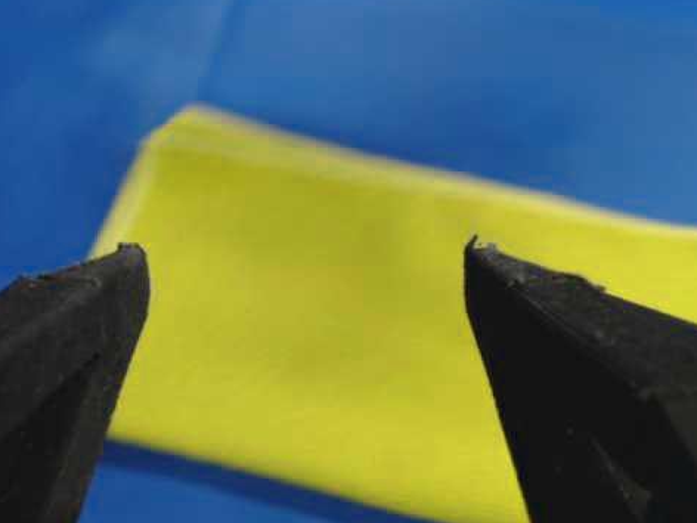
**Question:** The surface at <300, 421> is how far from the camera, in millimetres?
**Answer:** Its depth is about 346 millimetres.

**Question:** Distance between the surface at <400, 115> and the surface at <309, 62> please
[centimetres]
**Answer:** 5.6 centimetres

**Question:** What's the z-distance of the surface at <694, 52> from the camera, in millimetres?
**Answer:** The surface at <694, 52> sits about 481 millimetres away.

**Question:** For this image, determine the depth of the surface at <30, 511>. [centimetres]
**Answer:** That's 12.4 centimetres.

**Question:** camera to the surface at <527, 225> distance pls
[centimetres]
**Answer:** The camera is 40.4 centimetres from the surface at <527, 225>.

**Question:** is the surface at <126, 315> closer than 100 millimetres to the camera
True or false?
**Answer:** False

